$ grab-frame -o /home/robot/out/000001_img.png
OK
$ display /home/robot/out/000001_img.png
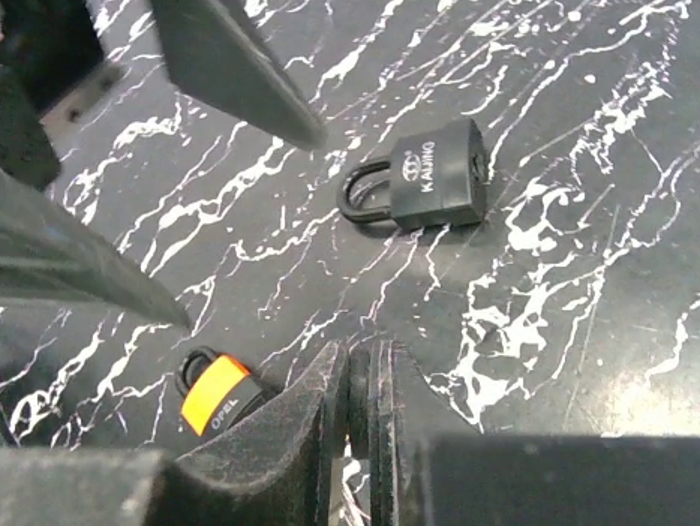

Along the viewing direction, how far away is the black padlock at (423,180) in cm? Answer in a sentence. I'd estimate 31.7 centimeters.
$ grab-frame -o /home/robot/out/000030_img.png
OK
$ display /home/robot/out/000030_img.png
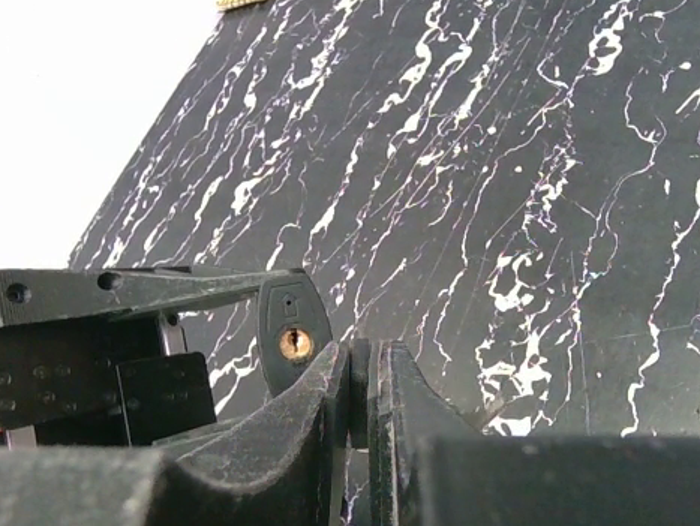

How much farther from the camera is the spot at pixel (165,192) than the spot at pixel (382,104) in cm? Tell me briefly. 14.2 centimeters more distance.
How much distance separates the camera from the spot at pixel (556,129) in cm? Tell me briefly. Close to 41.0 centimeters.
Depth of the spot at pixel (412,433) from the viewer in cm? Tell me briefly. Roughly 8.3 centimeters from the viewpoint.
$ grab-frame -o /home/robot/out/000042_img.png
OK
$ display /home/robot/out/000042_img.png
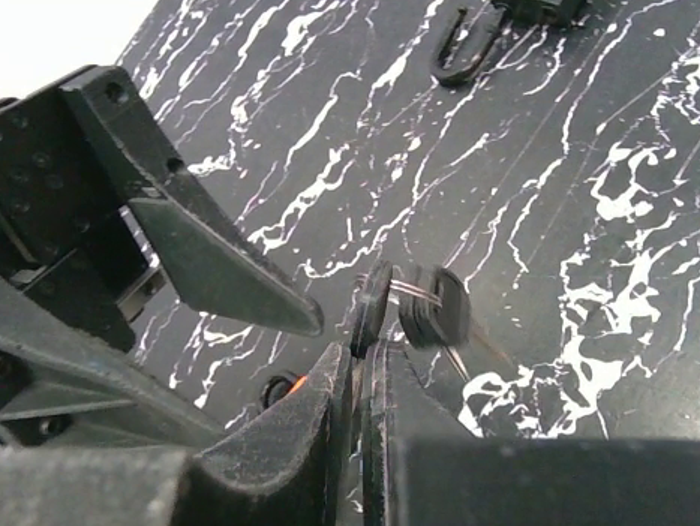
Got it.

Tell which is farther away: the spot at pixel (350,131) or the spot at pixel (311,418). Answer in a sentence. The spot at pixel (350,131) is more distant.
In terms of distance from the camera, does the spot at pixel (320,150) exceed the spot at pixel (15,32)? No
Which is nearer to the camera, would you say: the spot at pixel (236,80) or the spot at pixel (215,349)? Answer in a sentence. Pretty sure it's the spot at pixel (215,349).
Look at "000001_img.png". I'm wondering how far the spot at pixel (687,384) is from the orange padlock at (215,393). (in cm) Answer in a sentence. It's about 23.7 centimeters.
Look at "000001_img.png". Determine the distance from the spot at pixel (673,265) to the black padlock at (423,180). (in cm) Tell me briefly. 13.2 centimeters
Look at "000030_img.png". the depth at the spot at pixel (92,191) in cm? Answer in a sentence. It's about 76.6 centimeters away.
